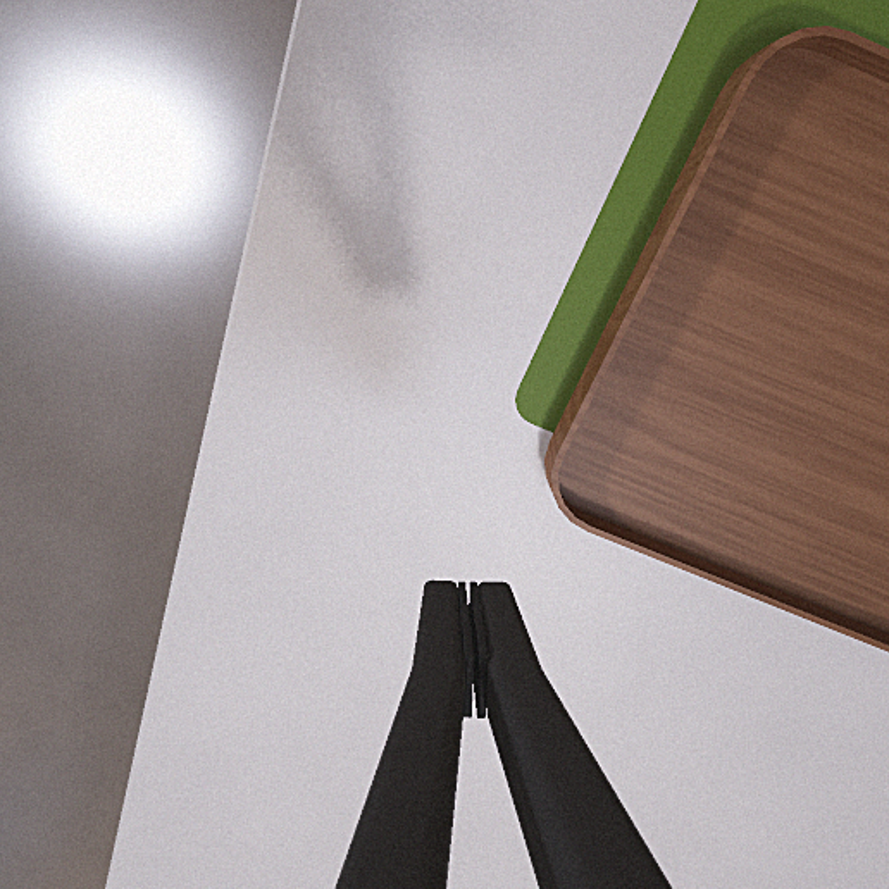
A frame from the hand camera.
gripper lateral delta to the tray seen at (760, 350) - right by 110 millimeters
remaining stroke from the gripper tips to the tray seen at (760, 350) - 103 millimeters
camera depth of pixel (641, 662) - 264 millimeters
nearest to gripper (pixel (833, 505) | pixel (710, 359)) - pixel (710, 359)
